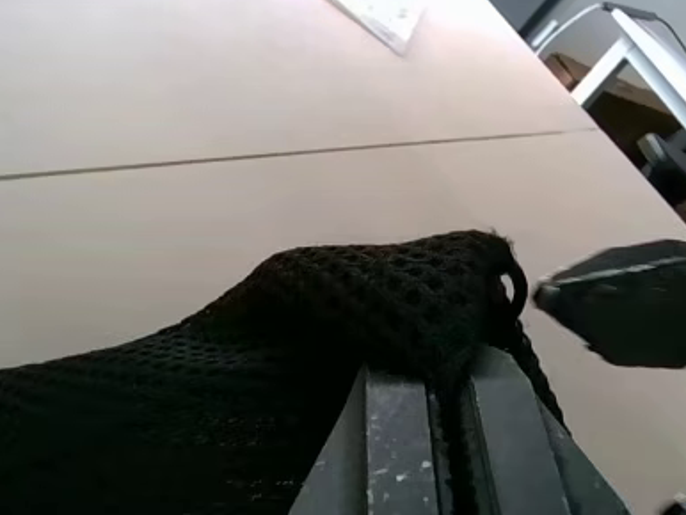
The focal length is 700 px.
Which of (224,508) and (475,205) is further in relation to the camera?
(475,205)

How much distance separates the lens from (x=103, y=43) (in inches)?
12.01

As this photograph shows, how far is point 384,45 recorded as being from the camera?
19.19 inches

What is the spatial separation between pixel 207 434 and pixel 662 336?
0.339 feet

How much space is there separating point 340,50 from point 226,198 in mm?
195

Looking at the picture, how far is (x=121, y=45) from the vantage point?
312 mm

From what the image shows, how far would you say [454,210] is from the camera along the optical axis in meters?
0.395

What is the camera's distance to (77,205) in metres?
0.235

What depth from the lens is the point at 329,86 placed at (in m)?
0.401

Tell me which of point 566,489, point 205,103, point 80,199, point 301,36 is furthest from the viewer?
point 301,36

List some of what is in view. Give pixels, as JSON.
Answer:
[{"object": "black drawstring pouch", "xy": [130, 464]}]

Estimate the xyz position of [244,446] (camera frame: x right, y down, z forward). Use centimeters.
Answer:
(-1.5, 2.9, 10.7)

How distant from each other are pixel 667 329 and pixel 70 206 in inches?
7.18

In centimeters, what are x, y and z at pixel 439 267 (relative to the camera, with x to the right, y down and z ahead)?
(1.2, 0.1, 9.0)

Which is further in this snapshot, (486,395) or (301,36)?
(301,36)

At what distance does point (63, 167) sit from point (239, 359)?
0.163 metres

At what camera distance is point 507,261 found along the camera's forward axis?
0.095 m

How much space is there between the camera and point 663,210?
2.154 feet
